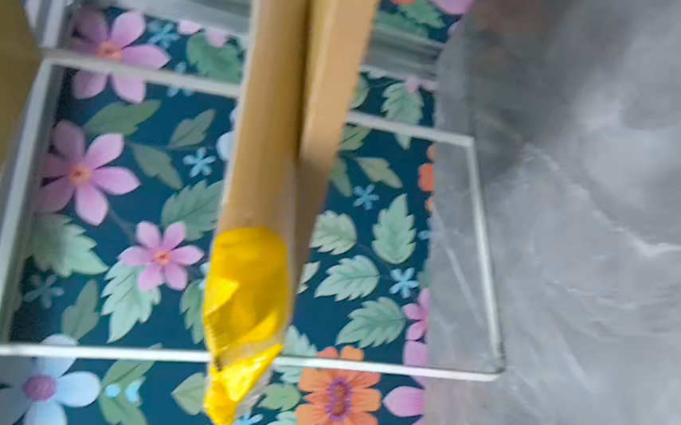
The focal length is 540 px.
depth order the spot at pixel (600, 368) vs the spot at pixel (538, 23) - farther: the spot at pixel (538, 23)
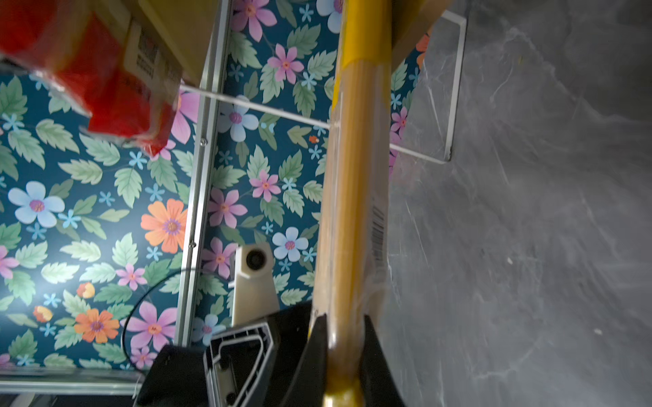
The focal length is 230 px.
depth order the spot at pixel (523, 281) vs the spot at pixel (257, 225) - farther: the spot at pixel (257, 225)
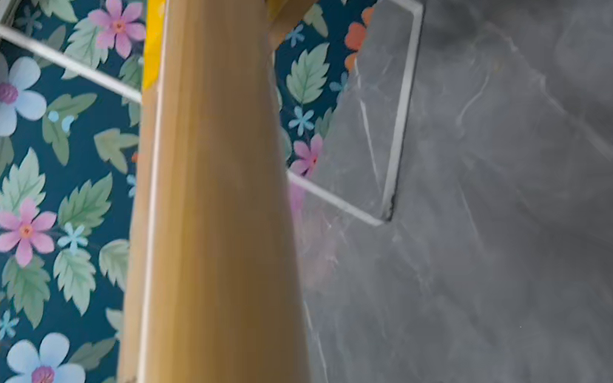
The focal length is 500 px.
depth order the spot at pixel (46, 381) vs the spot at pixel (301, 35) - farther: the spot at pixel (301, 35)
